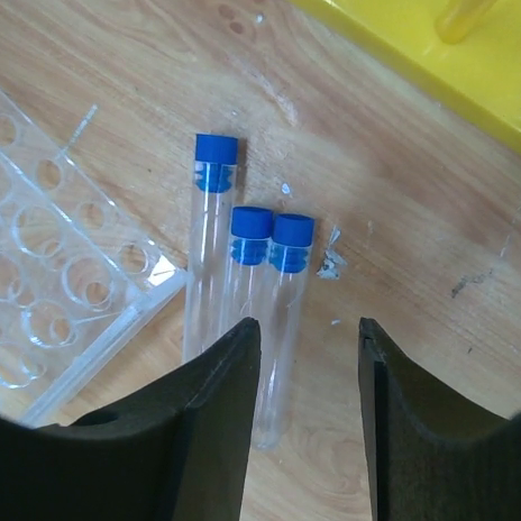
How big is the sideways gap from the hand to the round blue cap at (218, 148), and which way? No need to be exact. -> 27 mm to the left.
Estimate how much forward motion is left before the fingertips draw even with the round blue cap at (218, 148). No need to be exact. -> Roughly 39 mm.
